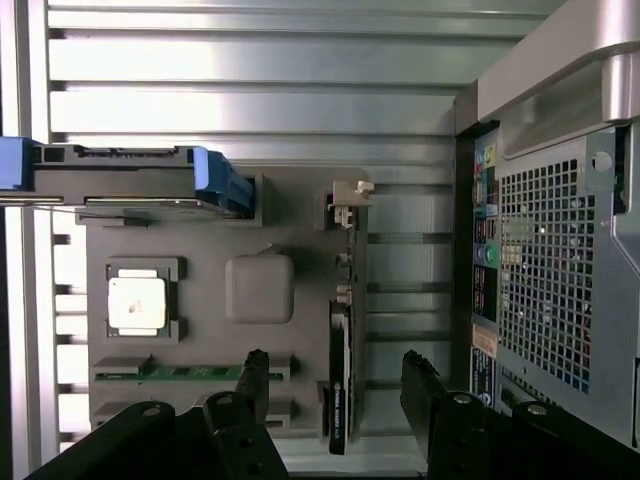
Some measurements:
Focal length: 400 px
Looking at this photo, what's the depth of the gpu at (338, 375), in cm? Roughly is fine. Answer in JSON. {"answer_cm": 24}
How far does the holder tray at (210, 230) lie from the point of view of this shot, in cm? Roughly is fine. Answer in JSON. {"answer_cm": 31}
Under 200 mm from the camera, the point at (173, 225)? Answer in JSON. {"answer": false}
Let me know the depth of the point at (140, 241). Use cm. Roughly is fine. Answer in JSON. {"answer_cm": 30}
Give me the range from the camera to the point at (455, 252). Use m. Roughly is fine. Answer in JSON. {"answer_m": 0.30}
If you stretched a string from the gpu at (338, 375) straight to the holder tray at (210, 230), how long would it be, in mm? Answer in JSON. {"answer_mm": 148}
